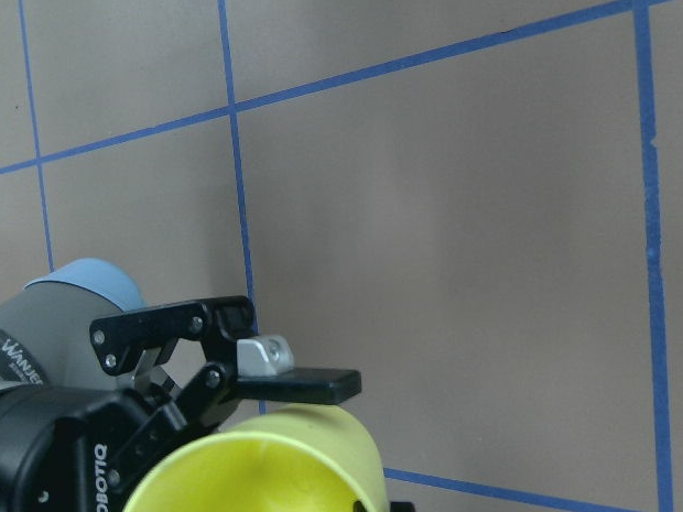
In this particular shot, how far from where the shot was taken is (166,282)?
66.2 cm

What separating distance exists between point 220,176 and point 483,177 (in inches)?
12.09

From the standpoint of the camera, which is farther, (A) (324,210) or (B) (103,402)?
(A) (324,210)

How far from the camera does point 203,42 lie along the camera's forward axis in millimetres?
589

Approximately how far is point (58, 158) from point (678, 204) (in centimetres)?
77.8

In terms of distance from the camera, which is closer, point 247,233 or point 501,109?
point 501,109

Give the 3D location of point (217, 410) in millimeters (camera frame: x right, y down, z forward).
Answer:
(-48, 60, 197)

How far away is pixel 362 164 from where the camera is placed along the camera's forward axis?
19.72 inches

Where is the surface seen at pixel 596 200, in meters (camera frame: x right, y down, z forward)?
(0.201, -0.043, 0.400)

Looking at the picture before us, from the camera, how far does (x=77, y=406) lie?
0.702 ft

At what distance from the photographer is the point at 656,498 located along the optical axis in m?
0.40

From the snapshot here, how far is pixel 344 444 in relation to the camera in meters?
0.18

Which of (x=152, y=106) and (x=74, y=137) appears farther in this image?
(x=74, y=137)

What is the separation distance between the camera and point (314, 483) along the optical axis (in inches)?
8.49

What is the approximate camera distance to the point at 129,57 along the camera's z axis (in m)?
0.66

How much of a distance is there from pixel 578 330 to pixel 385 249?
18.5 centimetres

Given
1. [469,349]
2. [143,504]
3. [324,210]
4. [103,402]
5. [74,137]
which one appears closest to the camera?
[143,504]

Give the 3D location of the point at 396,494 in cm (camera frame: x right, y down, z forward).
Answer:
(5.6, 24.5, 52.0)

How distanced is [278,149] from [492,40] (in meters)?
0.24

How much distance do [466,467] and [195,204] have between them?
1.380 feet

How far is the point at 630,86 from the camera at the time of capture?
14.99 inches

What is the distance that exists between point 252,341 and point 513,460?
0.35m

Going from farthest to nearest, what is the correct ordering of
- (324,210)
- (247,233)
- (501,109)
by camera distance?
(247,233), (324,210), (501,109)
